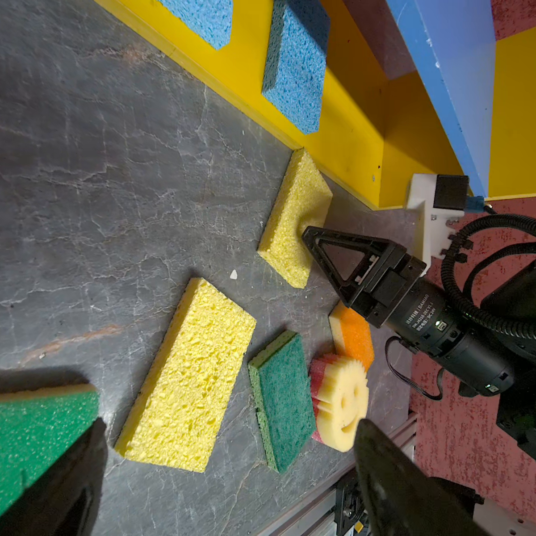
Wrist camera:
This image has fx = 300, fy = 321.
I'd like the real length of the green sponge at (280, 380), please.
12.0 cm.
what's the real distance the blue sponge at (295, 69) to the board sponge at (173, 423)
29.9 cm.
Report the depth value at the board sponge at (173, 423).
21.1 cm.
